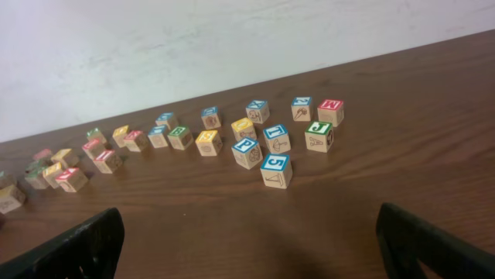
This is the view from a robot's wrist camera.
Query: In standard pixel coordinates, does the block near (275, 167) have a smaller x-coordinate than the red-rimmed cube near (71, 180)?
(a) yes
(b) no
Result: b
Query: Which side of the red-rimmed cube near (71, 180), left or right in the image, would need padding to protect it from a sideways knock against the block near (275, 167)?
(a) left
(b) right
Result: b
